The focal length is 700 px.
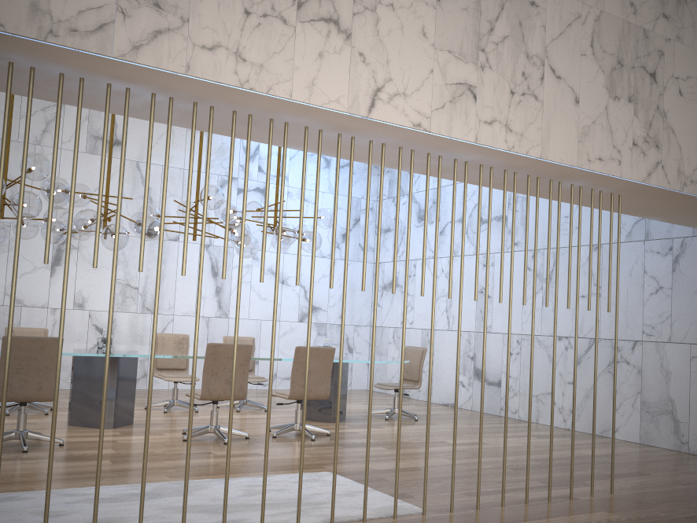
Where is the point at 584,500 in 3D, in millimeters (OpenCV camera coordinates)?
(1810, 1839, 5382)

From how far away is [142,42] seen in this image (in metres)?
3.53

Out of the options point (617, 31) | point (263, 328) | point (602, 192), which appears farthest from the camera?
point (263, 328)

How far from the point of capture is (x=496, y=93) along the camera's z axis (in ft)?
15.8

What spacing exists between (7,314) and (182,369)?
305 centimetres

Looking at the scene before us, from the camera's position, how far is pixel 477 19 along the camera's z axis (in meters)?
4.76

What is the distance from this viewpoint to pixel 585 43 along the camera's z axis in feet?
17.5

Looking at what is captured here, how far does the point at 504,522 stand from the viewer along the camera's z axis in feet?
15.1

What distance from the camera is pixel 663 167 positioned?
18.9 ft

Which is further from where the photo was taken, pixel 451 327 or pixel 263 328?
pixel 263 328

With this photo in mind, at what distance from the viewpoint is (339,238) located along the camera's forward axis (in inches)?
531

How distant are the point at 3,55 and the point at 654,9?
492 cm

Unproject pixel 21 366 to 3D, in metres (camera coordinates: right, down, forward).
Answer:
(-2.85, 0.92, 5.98)

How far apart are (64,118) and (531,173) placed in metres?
8.15

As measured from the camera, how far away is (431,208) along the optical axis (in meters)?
12.5

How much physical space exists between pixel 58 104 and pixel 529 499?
168 inches

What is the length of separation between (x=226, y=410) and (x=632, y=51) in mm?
6507

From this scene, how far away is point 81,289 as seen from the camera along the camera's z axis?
1090 centimetres

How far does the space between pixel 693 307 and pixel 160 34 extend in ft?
22.9

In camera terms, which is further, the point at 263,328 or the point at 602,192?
the point at 263,328

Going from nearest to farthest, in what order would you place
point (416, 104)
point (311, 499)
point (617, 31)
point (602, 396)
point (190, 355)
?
1. point (416, 104)
2. point (311, 499)
3. point (617, 31)
4. point (190, 355)
5. point (602, 396)

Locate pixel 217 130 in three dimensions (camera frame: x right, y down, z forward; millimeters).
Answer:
(-881, -883, 4685)

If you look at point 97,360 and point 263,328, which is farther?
point 263,328
